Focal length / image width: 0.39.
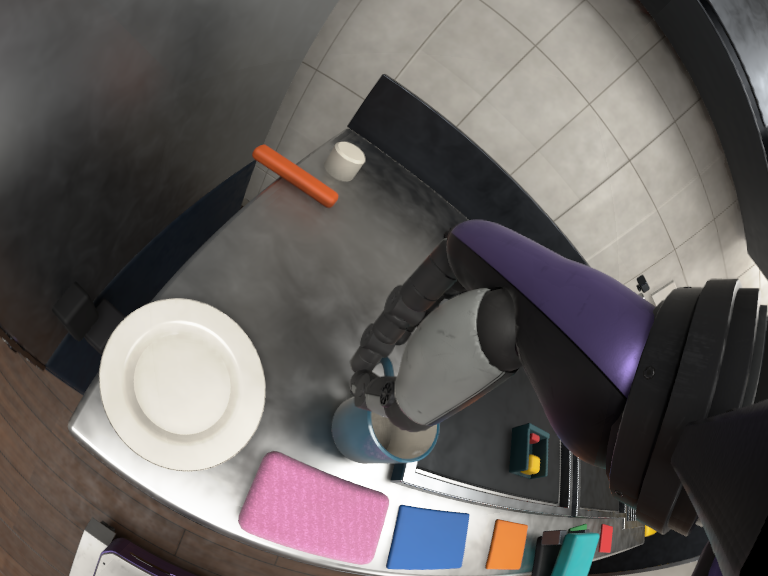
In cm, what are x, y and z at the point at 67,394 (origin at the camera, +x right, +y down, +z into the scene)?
(-119.7, 40.3, 61.7)

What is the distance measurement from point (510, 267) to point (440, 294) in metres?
0.11

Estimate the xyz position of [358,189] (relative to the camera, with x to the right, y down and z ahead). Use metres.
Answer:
(-0.053, -0.203, 0.593)

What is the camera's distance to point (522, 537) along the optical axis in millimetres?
354

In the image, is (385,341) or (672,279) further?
(672,279)

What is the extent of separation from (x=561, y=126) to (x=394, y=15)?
2.457 feet

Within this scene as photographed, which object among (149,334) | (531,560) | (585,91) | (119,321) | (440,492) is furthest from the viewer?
(585,91)

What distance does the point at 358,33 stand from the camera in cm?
83.6

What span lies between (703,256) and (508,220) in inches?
54.65

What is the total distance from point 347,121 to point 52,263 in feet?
3.73

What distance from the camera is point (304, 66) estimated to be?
96.5 cm

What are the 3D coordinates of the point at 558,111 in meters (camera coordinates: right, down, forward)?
(0.656, -0.663, 0.854)

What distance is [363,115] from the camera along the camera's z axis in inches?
27.08

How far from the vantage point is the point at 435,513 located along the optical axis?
1.031 feet

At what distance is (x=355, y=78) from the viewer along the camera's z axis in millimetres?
973

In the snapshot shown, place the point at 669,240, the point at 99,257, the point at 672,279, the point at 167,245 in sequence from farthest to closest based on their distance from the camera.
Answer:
the point at 672,279 → the point at 669,240 → the point at 167,245 → the point at 99,257

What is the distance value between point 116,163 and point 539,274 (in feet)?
1.93

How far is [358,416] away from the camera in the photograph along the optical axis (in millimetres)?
272

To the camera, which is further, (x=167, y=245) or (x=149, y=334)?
(x=167, y=245)

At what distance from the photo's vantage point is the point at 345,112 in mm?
1085

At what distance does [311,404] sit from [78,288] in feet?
1.67

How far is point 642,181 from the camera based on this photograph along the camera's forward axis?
0.89m

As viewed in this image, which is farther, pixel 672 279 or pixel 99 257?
pixel 672 279
